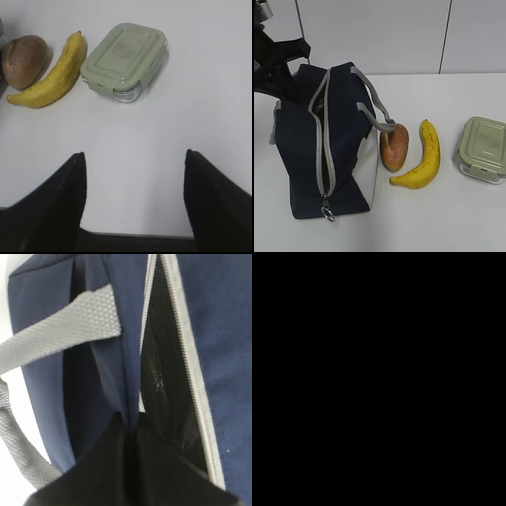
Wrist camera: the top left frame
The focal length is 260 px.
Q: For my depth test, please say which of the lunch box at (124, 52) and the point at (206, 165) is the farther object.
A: lunch box at (124, 52)
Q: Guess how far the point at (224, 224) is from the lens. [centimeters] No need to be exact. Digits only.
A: 7
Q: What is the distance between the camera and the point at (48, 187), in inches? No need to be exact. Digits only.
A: 4
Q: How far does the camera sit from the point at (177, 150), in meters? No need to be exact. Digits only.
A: 0.36
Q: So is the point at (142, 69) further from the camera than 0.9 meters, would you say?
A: no
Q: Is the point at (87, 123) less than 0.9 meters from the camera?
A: yes
